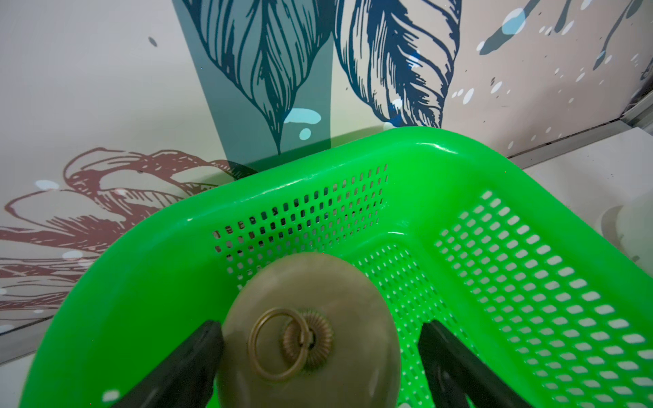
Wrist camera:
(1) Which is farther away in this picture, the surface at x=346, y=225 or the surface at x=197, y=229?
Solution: the surface at x=346, y=225
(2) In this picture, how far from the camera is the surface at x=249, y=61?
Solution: about 133 mm
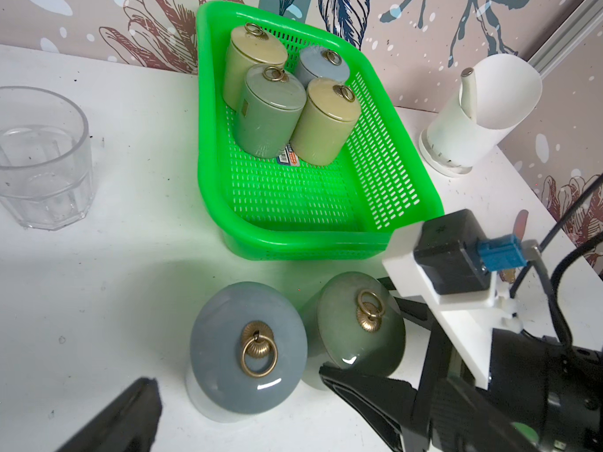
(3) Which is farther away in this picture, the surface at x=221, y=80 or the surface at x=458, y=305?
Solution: the surface at x=221, y=80
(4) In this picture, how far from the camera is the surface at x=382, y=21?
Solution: about 545 mm
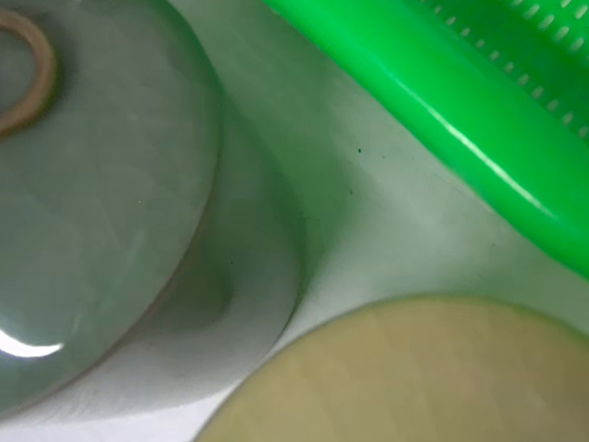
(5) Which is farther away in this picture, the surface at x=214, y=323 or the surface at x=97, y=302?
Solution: the surface at x=214, y=323
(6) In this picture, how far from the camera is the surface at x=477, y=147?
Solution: about 75 mm
